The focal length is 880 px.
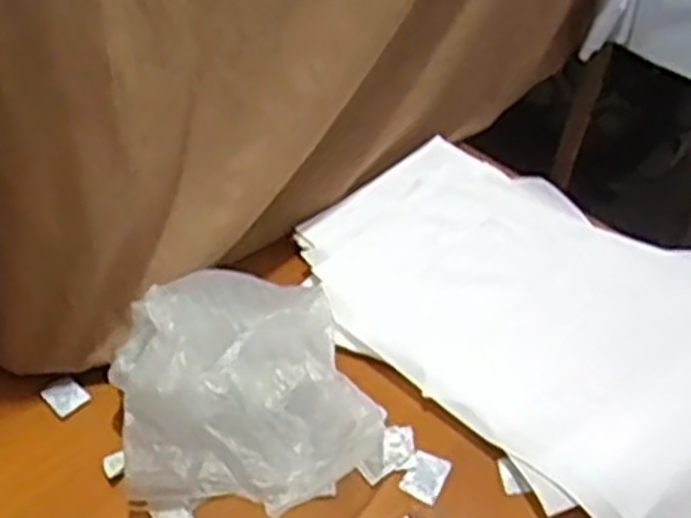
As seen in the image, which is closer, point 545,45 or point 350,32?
point 350,32

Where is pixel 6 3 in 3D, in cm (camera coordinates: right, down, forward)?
(-19.7, -14.9, 51.1)

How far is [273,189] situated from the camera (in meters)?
0.780

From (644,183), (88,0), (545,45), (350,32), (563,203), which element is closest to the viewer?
(88,0)

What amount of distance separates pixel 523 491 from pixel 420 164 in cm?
36.8

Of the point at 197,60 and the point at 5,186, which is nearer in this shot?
the point at 5,186

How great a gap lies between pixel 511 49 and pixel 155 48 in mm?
481

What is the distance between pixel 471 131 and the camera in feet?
3.233

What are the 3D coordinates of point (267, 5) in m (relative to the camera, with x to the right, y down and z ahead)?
(-0.062, -0.201, 0.704)

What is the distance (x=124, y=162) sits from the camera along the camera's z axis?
2.073 feet

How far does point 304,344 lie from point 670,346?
0.360 metres

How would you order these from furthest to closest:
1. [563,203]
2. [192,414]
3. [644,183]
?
[644,183], [563,203], [192,414]

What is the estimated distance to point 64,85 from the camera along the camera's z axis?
0.560m

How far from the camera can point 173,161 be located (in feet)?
2.258

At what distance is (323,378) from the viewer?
24.35 inches

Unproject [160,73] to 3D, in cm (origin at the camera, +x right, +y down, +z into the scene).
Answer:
(-13.4, -13.4, 63.9)

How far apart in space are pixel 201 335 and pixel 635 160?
1.323 meters

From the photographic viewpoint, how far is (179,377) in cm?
60.6

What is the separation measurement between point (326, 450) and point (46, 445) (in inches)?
9.24

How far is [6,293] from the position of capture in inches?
25.80

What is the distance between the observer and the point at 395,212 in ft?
2.971

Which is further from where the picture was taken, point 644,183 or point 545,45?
point 644,183

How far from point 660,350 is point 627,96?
97.6 centimetres
